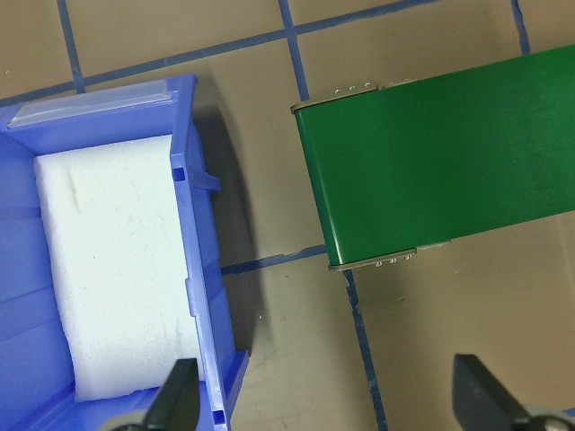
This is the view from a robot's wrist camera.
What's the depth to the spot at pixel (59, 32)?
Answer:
456 mm or so.
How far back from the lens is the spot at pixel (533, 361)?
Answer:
That's 450 mm.
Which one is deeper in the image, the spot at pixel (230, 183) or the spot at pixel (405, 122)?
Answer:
That would be the spot at pixel (230, 183).
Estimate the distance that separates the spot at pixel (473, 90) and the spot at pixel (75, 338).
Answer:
456 mm
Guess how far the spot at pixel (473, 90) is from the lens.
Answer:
About 380 mm from the camera.
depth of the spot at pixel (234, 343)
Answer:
Looks like 453 mm.
